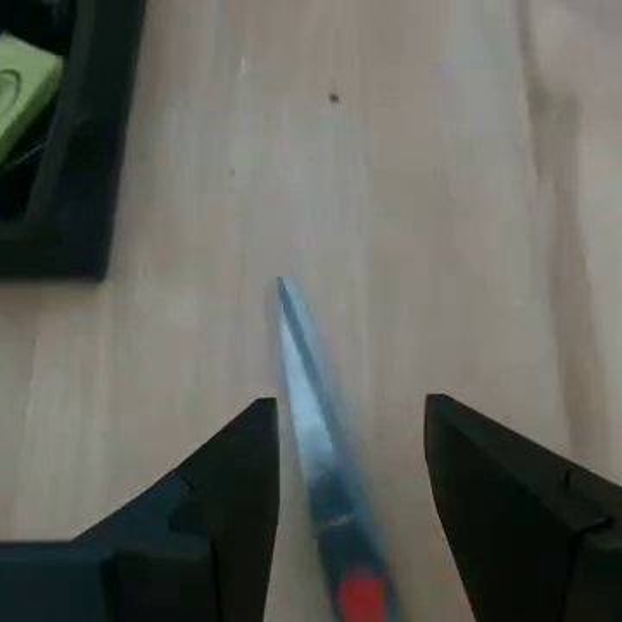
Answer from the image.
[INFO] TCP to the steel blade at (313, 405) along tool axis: 2.9 centimetres
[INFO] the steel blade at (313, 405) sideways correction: 0.5 centimetres to the left
